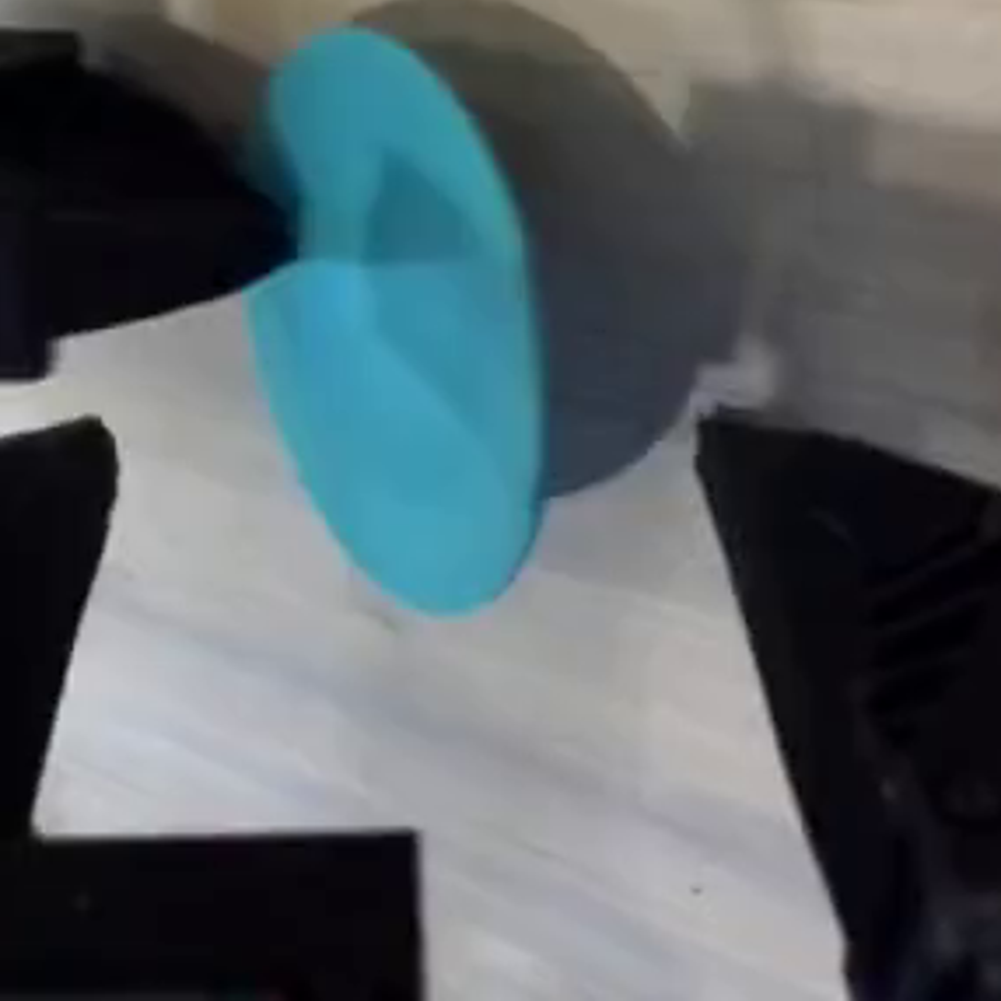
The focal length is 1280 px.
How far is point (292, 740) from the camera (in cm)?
37.8
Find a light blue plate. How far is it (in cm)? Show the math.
Pixel: (393, 323)
Opposite edges: (352, 28), (435, 610)
Apparent size = √((435 − 352)² + (610 − 28)²) = 588 px
Actual size ≈ 11.1 cm
Distance from the camera = focal length × actual size / apparent size = 1280 × 11.1 / 588 = 24.2 cm
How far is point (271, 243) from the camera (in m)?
0.268
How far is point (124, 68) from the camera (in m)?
0.295
